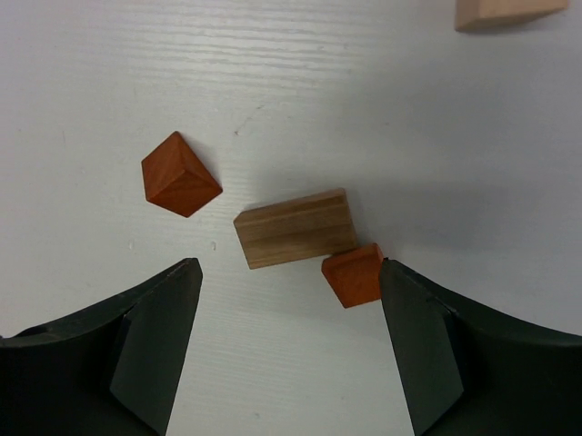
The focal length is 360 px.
If the picture were mirrored top-to-bottom, would the orange-red block located at (180, 175) then sit nearer the top edge than the small orange block located at (354, 275)?
=> no
If the camera image were flipped horizontally, on which side of the orange-red block located at (180, 175) would the small orange block located at (354, 275) appear, right or left?
=> left
If someone looked at this image through the back of the sheet, on which side of the orange-red block located at (180, 175) would they see the small orange block located at (354, 275), left or right?
=> left
Trimming the image upward from its lower edge, which of the small orange block located at (354, 275) or the orange-red block located at (180, 175) is the first to be trimmed off?
=> the small orange block
